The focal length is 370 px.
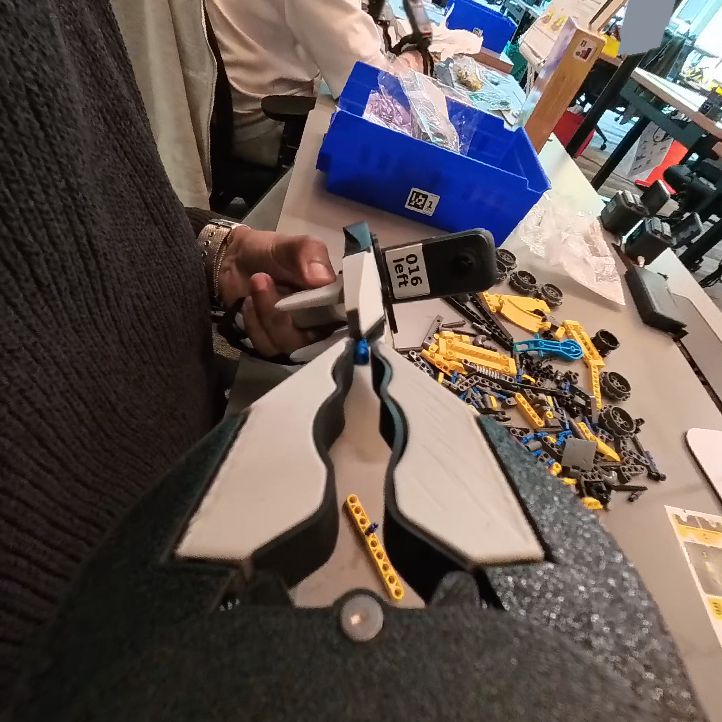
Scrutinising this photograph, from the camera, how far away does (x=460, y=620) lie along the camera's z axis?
0.049 meters

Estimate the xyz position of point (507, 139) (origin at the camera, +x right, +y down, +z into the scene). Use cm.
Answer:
(24.4, -36.0, 62.8)

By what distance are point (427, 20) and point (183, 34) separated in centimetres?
55.7

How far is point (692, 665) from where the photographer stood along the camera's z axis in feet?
0.836

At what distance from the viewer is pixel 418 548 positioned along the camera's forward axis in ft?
0.226

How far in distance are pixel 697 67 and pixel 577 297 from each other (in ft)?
18.869

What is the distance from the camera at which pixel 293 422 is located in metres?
0.093

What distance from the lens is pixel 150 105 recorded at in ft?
2.656

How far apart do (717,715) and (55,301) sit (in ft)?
1.494

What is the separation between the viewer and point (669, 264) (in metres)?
0.714

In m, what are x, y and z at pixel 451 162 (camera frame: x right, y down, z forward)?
(0.114, -0.242, 0.471)

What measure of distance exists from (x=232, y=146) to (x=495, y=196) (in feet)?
2.424

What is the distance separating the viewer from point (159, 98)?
2.601ft

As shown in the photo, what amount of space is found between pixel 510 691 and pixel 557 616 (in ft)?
0.051

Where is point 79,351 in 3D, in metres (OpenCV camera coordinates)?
(-0.111, -0.003, 0.152)

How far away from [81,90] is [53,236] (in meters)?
0.072

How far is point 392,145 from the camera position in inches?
18.26

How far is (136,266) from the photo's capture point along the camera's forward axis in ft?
0.641
